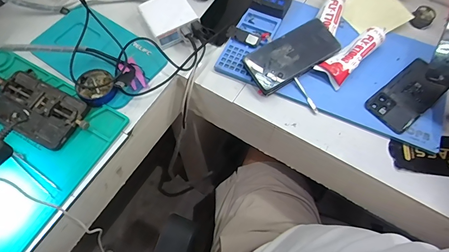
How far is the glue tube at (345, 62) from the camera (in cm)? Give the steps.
Edges: (383, 28), (330, 82)
Actual span across the view ≈ 13.1 cm
Span in the image = √((383 - 330)² + (82 - 28)²) = 76 px
Focal length ≈ 320 px
Depth = focal length · actual span / span in the image = 320 · 13.1 / 76 = 55.2 cm
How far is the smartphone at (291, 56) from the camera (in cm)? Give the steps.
Edges: (252, 78), (329, 31)
Actual span across the view ≈ 15.6 cm
Span in the image = √((329 - 252)² + (78 - 31)²) = 90 px
Depth = focal length · actual span / span in the image = 320 · 15.6 / 90 = 55.5 cm
